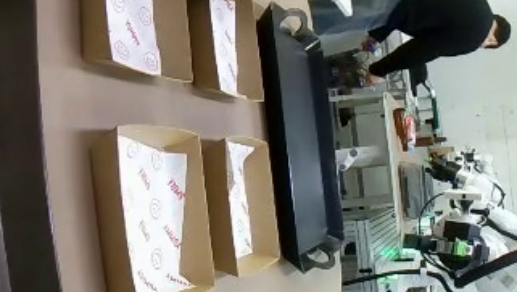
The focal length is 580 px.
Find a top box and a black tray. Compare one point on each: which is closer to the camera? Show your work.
Top box: pixel (136, 54), depth ≈ 47.9 cm
Black tray: pixel (300, 239), depth ≈ 86.3 cm
Comparison: 47.9 < 86.3
Answer: top box
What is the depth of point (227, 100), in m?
0.666
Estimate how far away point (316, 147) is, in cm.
99.0
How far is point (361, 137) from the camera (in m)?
2.958
